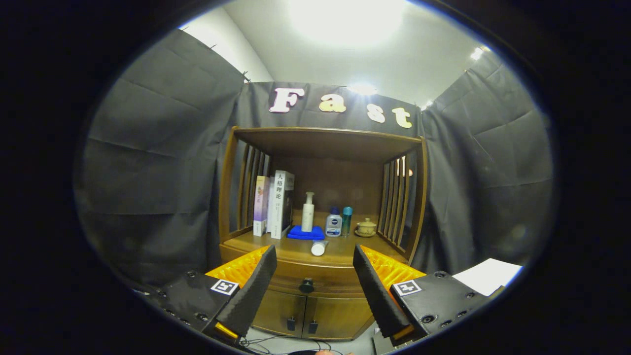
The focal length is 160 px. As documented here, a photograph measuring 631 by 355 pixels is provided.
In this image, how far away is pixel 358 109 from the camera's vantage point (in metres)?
1.345

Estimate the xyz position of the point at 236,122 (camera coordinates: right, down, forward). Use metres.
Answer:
(-0.664, -0.570, 1.084)

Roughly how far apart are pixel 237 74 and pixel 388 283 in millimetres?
1863

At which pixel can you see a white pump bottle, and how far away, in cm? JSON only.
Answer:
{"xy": [308, 212], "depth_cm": 60.4}

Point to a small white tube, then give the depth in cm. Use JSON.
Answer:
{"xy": [319, 247], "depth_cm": 40.8}

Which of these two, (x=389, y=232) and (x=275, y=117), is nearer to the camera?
(x=389, y=232)

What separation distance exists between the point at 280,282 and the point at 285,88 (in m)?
1.691

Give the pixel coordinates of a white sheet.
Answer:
[486,276]

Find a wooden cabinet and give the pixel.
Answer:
(316, 308)

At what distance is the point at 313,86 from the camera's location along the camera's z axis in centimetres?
136.2

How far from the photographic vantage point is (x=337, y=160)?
2.387 ft

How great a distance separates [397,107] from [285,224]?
169.4 centimetres

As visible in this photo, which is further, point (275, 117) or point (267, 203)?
point (275, 117)

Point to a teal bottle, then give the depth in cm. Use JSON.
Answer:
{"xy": [346, 220], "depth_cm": 60.1}

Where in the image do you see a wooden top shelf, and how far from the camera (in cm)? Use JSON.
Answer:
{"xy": [325, 140], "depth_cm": 46.8}

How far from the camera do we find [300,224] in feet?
2.290

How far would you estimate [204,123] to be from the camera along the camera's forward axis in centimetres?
81.4

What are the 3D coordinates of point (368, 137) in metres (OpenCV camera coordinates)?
(0.134, -0.143, 0.406)

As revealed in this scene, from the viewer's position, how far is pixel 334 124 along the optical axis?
1.290 m

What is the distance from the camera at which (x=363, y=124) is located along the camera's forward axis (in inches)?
51.72

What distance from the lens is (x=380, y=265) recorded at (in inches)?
3.99

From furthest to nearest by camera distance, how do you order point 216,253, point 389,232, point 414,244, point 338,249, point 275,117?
1. point 275,117
2. point 216,253
3. point 389,232
4. point 338,249
5. point 414,244

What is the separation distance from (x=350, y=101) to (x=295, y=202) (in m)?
1.266
